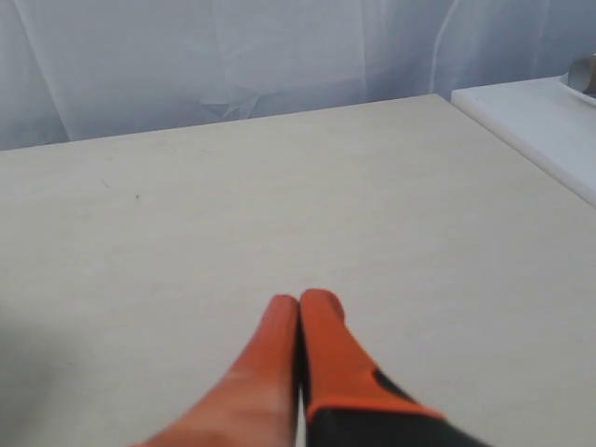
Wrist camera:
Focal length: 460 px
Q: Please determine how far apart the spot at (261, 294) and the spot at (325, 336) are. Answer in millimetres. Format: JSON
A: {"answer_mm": 293}
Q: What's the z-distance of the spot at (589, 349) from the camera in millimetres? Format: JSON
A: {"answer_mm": 322}
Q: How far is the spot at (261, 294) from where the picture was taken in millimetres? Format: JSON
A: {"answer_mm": 382}
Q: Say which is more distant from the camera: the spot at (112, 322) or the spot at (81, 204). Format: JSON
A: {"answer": "spot at (81, 204)"}
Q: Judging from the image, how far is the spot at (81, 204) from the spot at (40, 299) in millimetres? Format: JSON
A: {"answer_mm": 149}
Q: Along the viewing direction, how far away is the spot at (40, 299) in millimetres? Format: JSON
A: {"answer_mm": 393}
